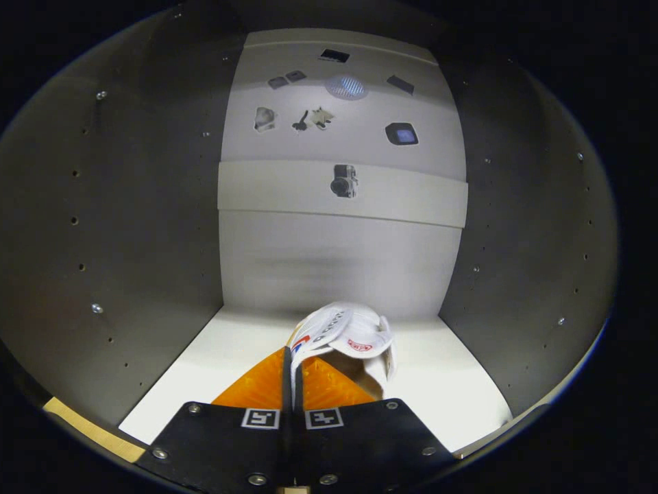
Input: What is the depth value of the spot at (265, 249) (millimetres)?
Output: 284 millimetres
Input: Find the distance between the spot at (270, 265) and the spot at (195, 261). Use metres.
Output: 0.101 metres
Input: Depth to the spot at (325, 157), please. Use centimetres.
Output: 26.2 centimetres
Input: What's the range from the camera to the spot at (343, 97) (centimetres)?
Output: 24.4 centimetres
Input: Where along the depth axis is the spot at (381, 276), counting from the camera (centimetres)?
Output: 30.0 centimetres
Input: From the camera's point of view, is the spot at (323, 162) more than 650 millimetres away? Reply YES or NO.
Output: NO
